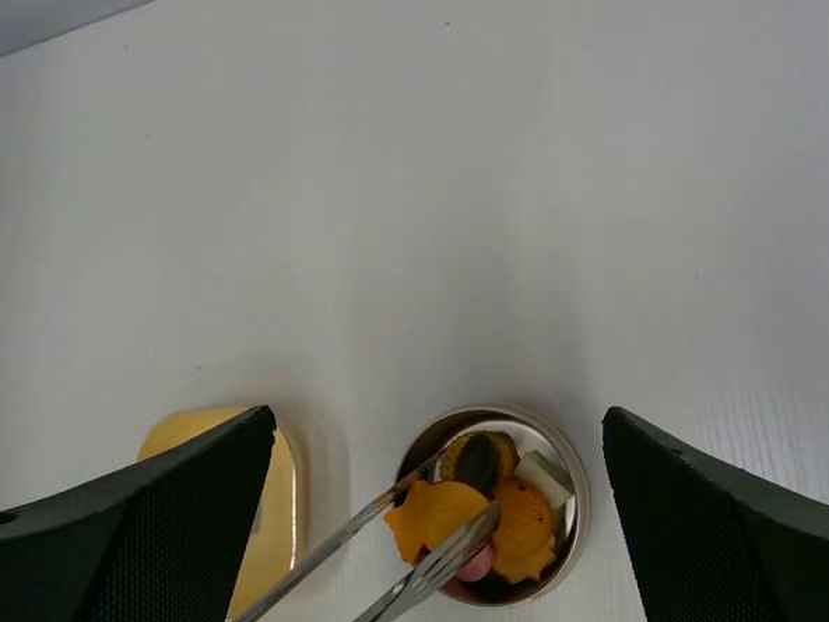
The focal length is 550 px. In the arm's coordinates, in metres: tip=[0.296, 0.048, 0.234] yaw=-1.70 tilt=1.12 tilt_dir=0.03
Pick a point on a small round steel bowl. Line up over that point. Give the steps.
Small round steel bowl: at (533, 434)
Where the gripper would land: (540, 443)
Gap right in the picture ≈ -0.005 m
Gap up in the picture ≈ 0.005 m
Picture right, in the arm's axes = (cos(yaw), sin(yaw)) = (cos(-1.70), sin(-1.70)) = (-0.129, -0.992)
Picture up, in the arm's axes = (-sin(yaw), cos(yaw)) = (0.992, -0.129)
Move = gap right × picture right + gap up × picture up = -0.005 × (-0.129, -0.992) + 0.005 × (0.992, -0.129) = (0.006, 0.004) m
New position = tip + move = (0.296, 0.048) + (0.006, 0.004) = (0.302, 0.052) m
Length of the move = √(0.006² + 0.004²) = 0.007 m
Lined up before the move (within 0.02 m)? 0.007 < 0.02, so yes
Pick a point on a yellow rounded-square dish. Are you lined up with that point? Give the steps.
Yellow rounded-square dish: at (274, 545)
Where the gripper would land: (540, 443)
Gap right in the picture ≈ -0.199 m
Gap up in the picture ≈ -0.071 m
Picture right, in the arm's axes = (cos(yaw), sin(yaw)) = (cos(-1.70), sin(-1.70)) = (-0.129, -0.992)
Picture up, in the arm's axes = (-sin(yaw), cos(yaw)) = (0.992, -0.129)
Move = gap right × picture right + gap up × picture up = -0.199 × (-0.129, -0.992) + (-0.071) × (0.992, -0.129) = (-0.045, 0.207) m
New position = tip + move = (0.296, 0.048) + (-0.045, 0.207) = (0.251, 0.255) m
Length of the move = √((-0.045)² + 0.207²) = 0.212 m
Lined up (within 0.02 m)? 0.212 ≥ 0.02, so no
